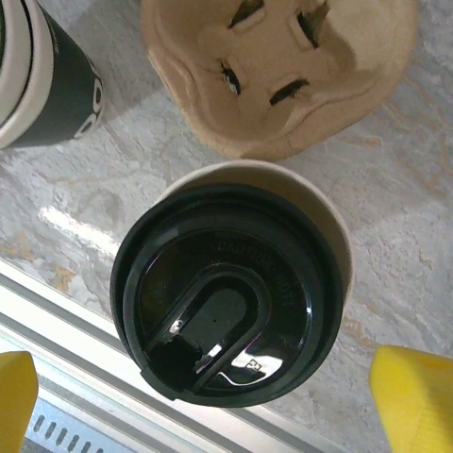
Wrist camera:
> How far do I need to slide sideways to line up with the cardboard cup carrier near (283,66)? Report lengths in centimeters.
Right by 4.4 centimeters.
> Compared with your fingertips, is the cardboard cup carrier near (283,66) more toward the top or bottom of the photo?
Top.
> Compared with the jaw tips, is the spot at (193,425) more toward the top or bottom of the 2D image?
Bottom.
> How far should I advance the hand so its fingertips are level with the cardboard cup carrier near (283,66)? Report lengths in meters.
Around 0.144 meters.
